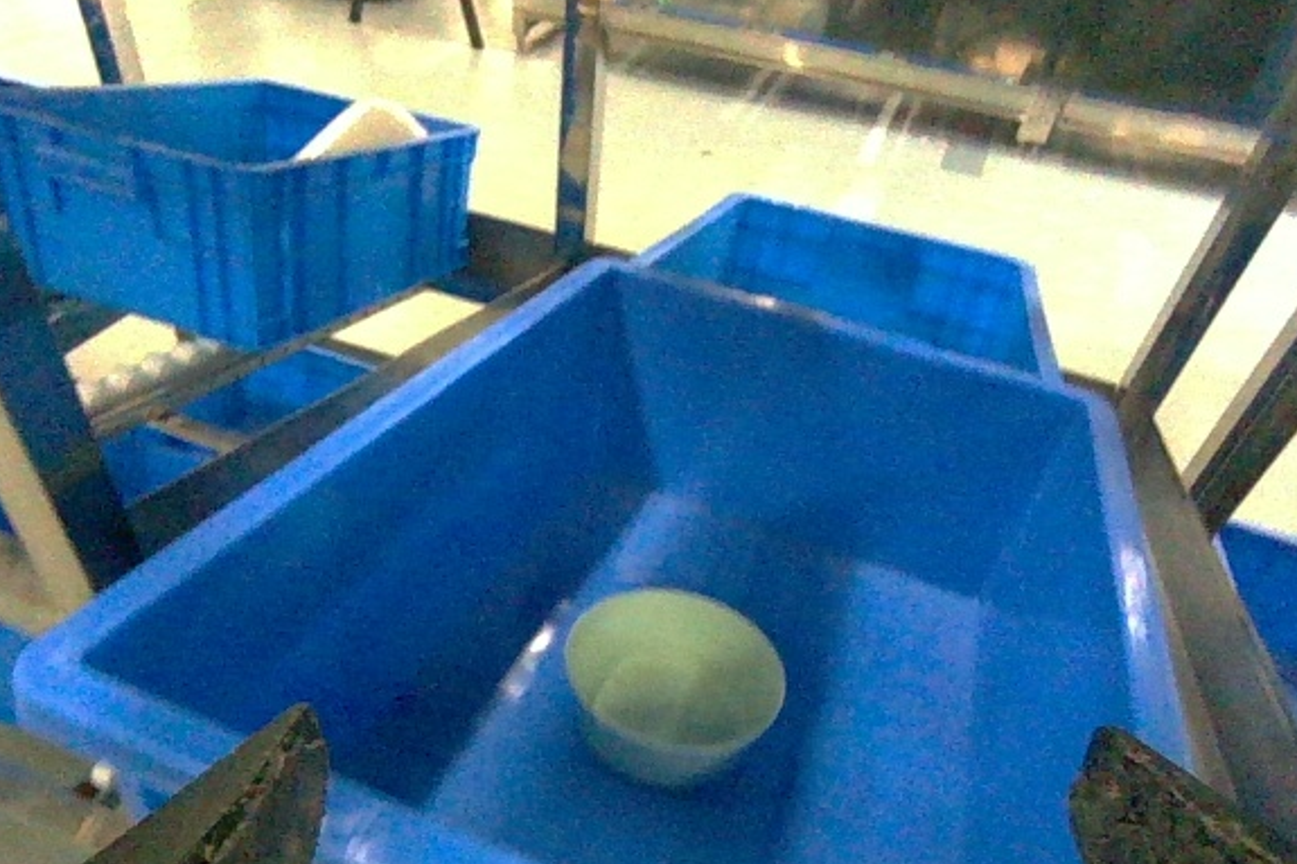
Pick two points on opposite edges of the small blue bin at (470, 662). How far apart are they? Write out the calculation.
Physical span ≈ 39.9 cm
Edge pixels: (21, 662), (1167, 662)
Span in pixels = 1167 - 21 = 1146 px
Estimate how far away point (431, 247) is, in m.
1.033
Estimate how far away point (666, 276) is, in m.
0.622
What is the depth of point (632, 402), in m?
0.674
